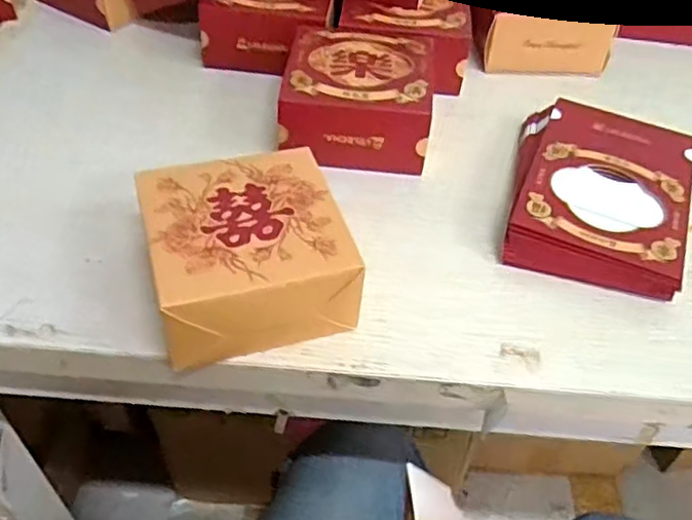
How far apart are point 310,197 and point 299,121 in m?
0.097

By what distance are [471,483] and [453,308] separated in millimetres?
803

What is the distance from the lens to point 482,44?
1.817 ft

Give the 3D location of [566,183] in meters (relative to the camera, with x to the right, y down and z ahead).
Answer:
(0.139, -0.048, 0.417)

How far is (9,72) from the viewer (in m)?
0.518

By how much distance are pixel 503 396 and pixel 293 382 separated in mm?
121

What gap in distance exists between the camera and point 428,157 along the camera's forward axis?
476 millimetres

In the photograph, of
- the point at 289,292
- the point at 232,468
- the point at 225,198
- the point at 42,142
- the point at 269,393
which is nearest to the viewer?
the point at 289,292

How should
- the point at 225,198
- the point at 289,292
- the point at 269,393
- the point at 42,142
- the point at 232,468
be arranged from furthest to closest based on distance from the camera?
the point at 232,468, the point at 42,142, the point at 269,393, the point at 225,198, the point at 289,292

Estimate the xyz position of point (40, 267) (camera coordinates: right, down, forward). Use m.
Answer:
(-0.178, 0.004, 0.382)

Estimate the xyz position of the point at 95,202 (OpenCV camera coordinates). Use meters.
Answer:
(-0.158, -0.036, 0.416)

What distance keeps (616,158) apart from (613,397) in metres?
0.174

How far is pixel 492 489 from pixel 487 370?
817 mm

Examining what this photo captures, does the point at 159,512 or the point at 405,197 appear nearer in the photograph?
the point at 405,197

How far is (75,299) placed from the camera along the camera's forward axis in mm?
372

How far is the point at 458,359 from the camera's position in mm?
352

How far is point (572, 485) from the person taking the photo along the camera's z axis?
106.6cm

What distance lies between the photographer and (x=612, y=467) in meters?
1.051

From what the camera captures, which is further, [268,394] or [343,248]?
[268,394]

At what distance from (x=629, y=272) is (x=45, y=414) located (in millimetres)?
707

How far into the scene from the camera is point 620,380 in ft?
1.146

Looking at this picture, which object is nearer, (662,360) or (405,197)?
(662,360)

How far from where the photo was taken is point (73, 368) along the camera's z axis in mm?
361
